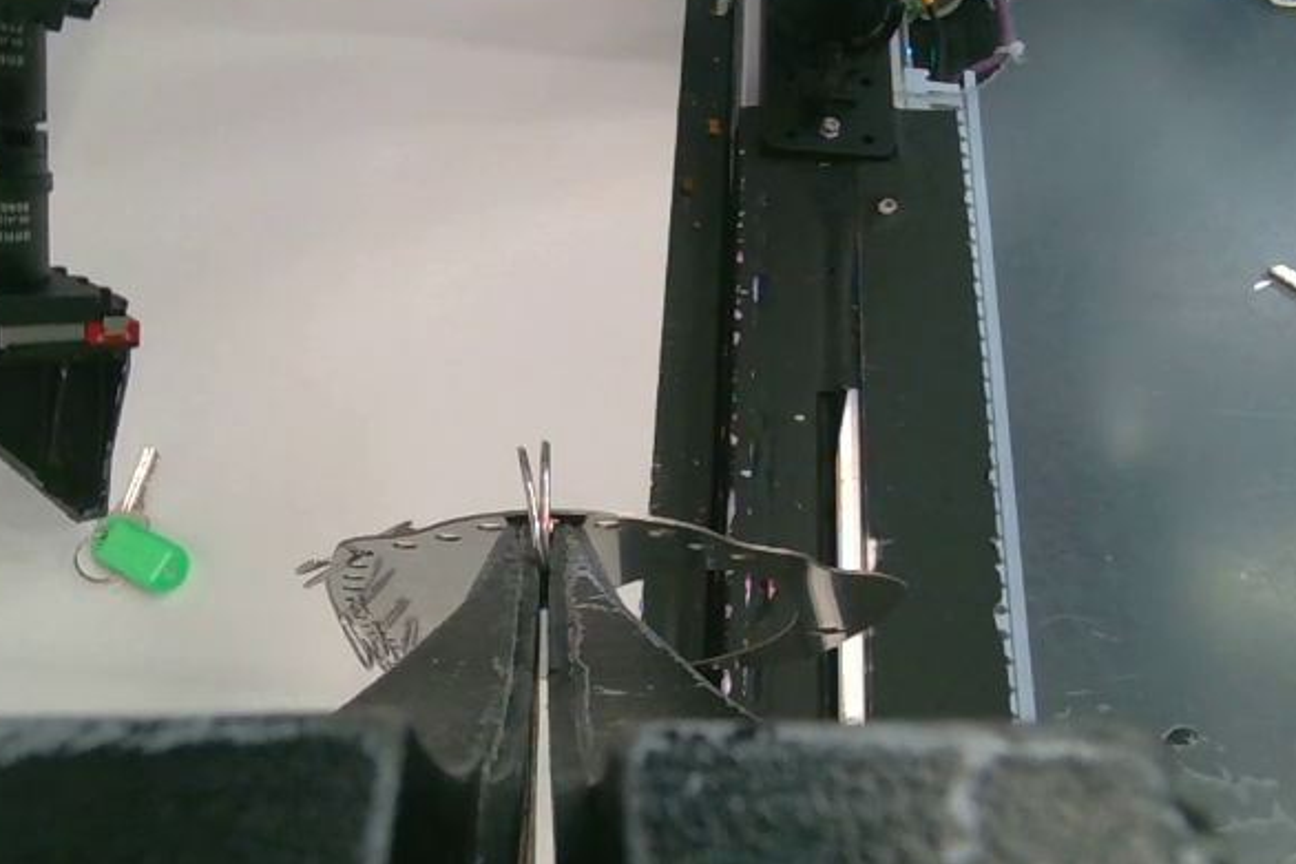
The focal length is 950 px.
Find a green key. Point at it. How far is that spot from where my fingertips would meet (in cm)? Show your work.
Where the fingertips would meet: pixel (545, 543), depth ≈ 14.9 cm
Green key: pixel (138, 553), depth ≈ 41.2 cm
Ahead = object depth − fingertip depth = 41.2 − 14.9 = 26.3 cm
Right of the fingertips ≈ -18.0 cm
Down from the fingertips ≈ 3.6 cm
Distance = √(ahead² + right² + down²) = √(26.3² + (-18.0)² + 3.6²) = 32.1 cm
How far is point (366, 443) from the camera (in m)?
0.444
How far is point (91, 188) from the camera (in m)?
0.505
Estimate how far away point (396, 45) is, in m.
0.546
